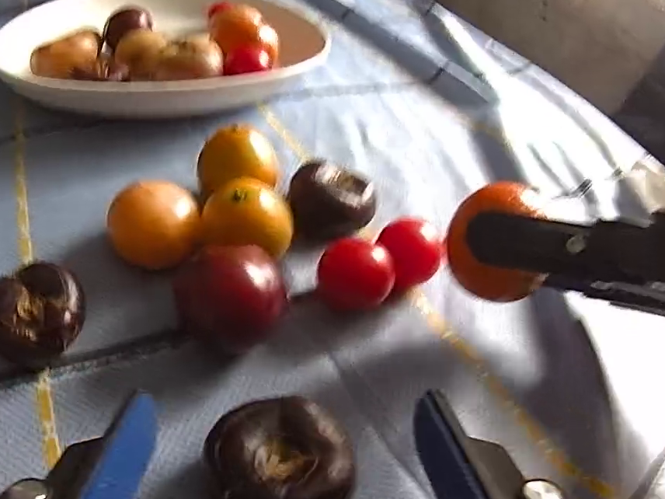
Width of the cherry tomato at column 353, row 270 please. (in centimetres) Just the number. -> 3.1
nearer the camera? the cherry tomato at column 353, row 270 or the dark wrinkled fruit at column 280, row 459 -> dark wrinkled fruit
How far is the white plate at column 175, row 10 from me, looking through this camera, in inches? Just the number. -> 15.6
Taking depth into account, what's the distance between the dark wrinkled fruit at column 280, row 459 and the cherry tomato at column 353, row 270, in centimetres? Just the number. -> 8.7
